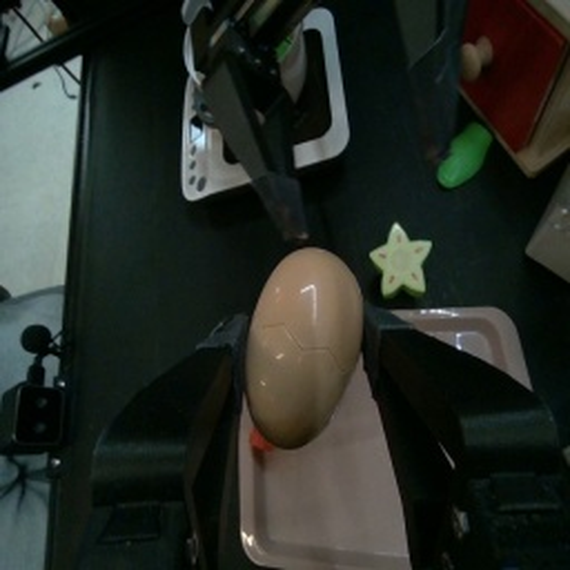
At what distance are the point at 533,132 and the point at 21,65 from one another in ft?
2.201

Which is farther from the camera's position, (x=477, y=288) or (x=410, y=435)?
(x=477, y=288)

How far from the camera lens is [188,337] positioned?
1.126 feet

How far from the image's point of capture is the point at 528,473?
0.071 meters

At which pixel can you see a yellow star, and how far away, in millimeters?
(404,259), 278 millimeters

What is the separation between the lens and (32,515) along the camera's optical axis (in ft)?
1.681

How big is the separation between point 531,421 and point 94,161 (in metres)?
0.517

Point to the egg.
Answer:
[303,339]

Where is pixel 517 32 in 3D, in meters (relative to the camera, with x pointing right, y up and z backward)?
(0.170, 0.138, -0.252)

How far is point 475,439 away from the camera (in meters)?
0.071

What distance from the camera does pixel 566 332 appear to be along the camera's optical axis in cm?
25.7

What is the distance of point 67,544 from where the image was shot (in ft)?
1.030

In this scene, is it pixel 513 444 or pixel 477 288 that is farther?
pixel 477 288

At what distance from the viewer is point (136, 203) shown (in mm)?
419

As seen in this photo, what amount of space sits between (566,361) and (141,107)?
1.661ft

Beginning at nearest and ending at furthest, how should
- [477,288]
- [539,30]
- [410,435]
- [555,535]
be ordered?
1. [555,535]
2. [410,435]
3. [539,30]
4. [477,288]

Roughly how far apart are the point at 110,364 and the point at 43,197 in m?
1.566

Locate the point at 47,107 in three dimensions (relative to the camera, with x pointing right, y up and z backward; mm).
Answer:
(-1236, 697, -1806)

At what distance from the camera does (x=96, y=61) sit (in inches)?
21.11
